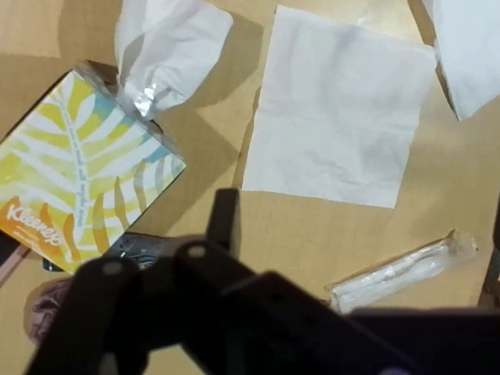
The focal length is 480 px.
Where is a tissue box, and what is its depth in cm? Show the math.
Position in the image: (85, 162)
Endpoints: (16, 238), (128, 116)
Apparent span = √((128 − 16)² + (238 − 116)²) = 166 px
Real span ≈ 13.0 cm
Distance from the camera = focal length × real span ÷ apparent span = 480 × 13.0 ÷ 166 = 37.6 cm
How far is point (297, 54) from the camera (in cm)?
51.3
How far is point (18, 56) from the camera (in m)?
0.439
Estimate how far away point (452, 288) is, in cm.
65.9
